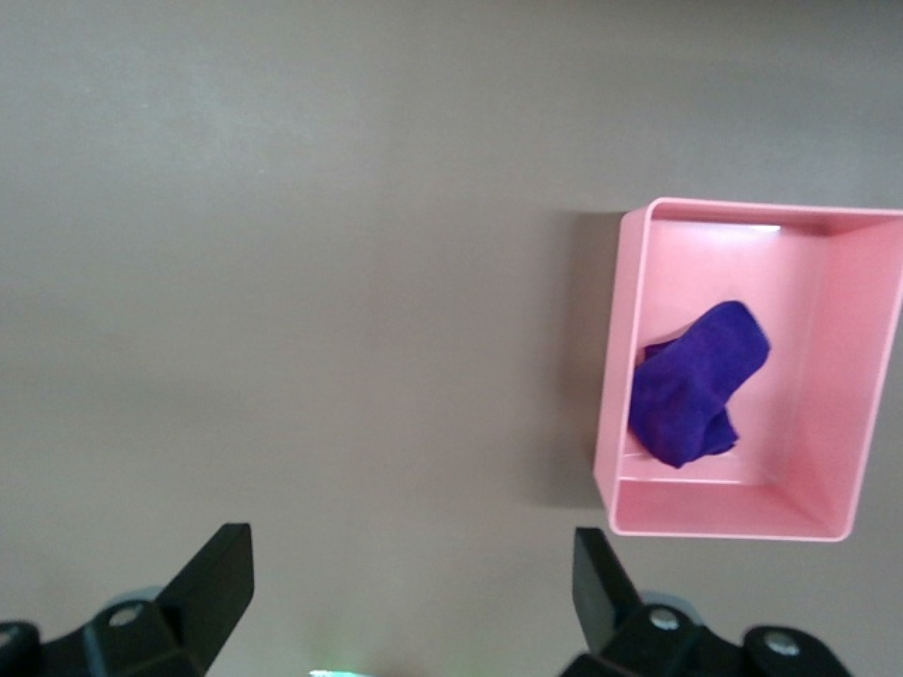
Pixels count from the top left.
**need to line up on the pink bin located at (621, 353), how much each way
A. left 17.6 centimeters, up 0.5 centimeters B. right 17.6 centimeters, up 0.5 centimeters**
B

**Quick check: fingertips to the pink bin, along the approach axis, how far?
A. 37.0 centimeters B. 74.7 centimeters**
A

